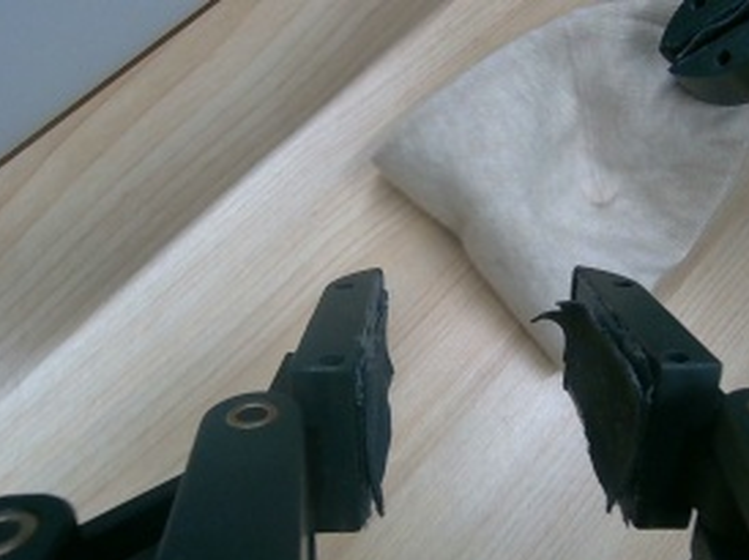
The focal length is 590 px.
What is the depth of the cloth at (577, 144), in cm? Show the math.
Real span ≈ 8.1 cm
Opposite edges: (497, 50), (677, 260)
Apparent span = √((677 - 497)² + (260 - 50)²) = 277 px
Depth = focal length × real span / apparent span = 590 × 8.1 / 277 = 17.3 cm
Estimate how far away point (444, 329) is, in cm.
17.5
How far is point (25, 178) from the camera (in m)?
0.156
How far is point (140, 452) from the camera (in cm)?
15.1
